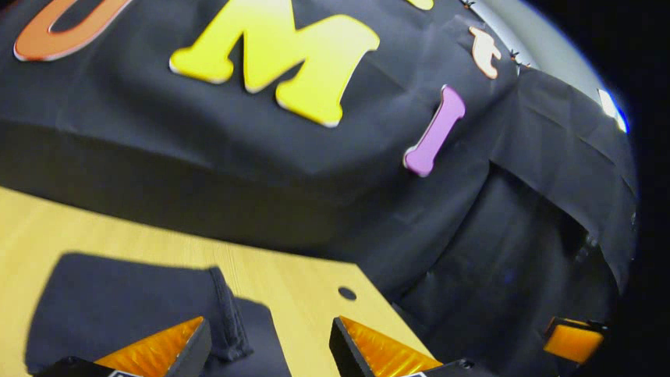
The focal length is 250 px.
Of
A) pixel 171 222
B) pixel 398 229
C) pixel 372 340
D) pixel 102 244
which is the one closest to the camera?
pixel 372 340

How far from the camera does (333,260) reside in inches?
28.95

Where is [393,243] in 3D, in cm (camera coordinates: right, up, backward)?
(20.5, -20.2, -81.9)

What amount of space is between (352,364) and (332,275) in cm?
61.5

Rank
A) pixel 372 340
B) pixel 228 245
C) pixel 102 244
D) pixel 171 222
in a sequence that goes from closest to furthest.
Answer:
1. pixel 372 340
2. pixel 102 244
3. pixel 171 222
4. pixel 228 245

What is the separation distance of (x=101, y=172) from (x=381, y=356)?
1.706ft

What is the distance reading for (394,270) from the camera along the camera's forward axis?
2.957 feet

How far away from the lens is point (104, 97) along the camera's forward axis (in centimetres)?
27.1

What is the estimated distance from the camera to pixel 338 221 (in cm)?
65.4

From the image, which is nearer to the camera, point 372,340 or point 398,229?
point 372,340

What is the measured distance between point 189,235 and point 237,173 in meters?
0.197

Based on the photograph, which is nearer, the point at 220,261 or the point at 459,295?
the point at 220,261

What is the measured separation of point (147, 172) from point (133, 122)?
114 millimetres

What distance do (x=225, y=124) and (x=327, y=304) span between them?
509mm

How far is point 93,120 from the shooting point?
27.2 cm

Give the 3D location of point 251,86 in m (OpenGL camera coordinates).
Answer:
(-0.139, 0.219, -0.408)

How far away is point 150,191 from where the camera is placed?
0.382 metres

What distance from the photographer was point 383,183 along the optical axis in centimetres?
67.4

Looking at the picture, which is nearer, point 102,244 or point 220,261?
point 102,244

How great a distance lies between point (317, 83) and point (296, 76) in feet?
0.157

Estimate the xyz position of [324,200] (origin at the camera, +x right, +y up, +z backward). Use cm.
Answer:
(-2.4, -3.2, -59.8)

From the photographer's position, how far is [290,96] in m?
0.449

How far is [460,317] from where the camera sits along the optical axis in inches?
31.40
